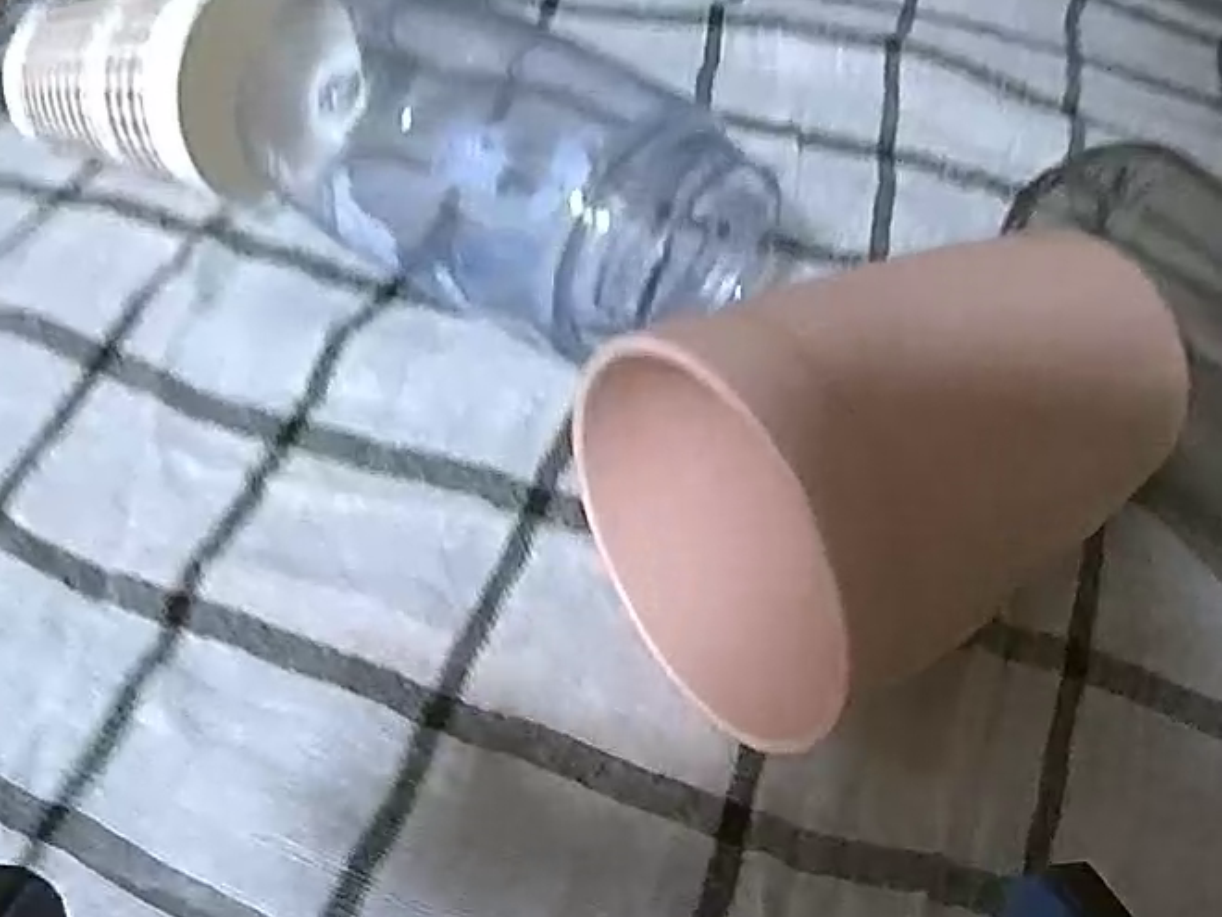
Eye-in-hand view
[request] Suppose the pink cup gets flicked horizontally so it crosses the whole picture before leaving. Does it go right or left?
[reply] left
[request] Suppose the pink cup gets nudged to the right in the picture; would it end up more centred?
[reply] no
